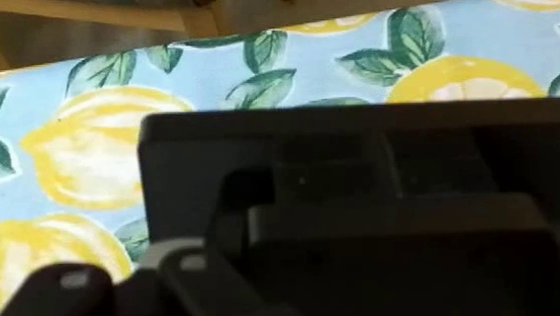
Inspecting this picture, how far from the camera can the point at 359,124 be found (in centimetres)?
16.2

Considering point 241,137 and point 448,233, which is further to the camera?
point 241,137

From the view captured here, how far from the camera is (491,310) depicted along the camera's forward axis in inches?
5.54

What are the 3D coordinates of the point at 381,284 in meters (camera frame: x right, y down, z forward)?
(0.018, 0.023, 0.136)

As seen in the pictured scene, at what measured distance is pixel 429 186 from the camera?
14.8 centimetres

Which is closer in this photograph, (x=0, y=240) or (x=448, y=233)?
(x=448, y=233)

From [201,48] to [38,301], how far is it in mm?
275

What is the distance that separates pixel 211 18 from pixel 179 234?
764mm

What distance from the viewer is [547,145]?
6.60 inches

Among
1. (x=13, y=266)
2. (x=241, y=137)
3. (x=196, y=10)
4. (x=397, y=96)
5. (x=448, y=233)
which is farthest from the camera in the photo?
(x=196, y=10)

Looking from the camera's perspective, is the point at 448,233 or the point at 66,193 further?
the point at 66,193

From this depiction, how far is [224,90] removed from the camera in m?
0.358

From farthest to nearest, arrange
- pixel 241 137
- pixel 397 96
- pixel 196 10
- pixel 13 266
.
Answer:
pixel 196 10 → pixel 397 96 → pixel 13 266 → pixel 241 137

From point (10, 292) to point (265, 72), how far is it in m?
0.154

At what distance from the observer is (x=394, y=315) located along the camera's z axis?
0.139 metres

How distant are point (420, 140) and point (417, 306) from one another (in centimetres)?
3.9

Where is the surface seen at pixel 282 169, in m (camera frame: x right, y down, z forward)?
(0.000, 0.002, 0.151)

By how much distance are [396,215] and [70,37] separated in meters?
1.399

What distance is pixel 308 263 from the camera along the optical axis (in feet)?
0.434

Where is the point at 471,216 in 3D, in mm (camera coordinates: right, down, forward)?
(34, 10, 136)

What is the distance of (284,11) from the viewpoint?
4.697ft

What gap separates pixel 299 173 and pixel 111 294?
50mm

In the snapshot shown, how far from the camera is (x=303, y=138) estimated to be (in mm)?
160
